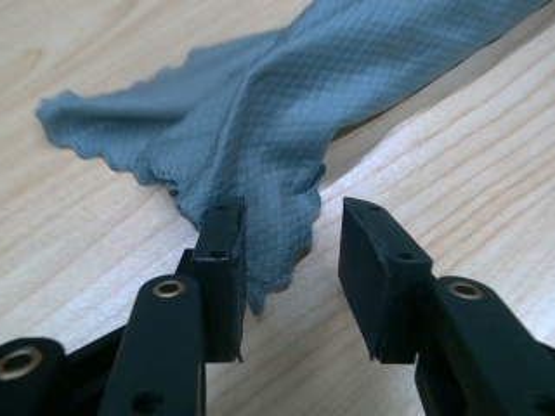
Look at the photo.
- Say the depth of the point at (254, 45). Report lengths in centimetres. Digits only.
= 14.4
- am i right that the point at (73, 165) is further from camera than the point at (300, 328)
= Yes.
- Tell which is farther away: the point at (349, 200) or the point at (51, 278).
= point at (51, 278)
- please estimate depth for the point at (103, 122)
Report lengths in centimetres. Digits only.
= 13.4
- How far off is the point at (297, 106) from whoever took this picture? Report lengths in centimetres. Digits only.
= 10.3
